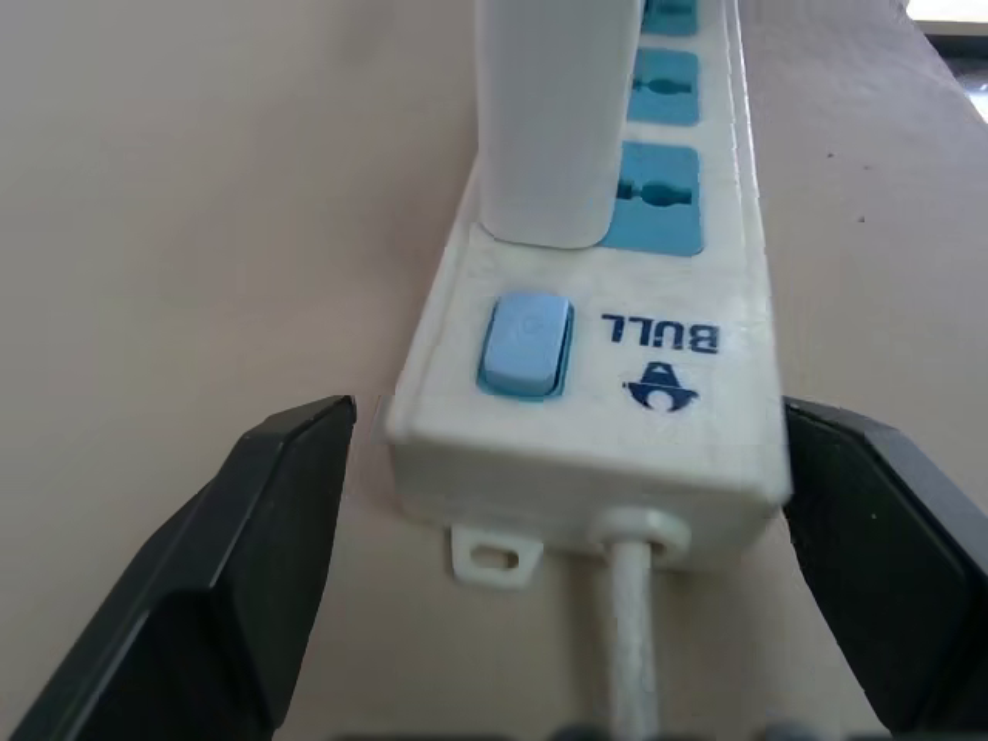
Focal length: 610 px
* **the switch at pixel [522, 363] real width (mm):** 12
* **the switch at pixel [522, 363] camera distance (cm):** 8.8
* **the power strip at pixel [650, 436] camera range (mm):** 84
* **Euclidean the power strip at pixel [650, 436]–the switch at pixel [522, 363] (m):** 0.020
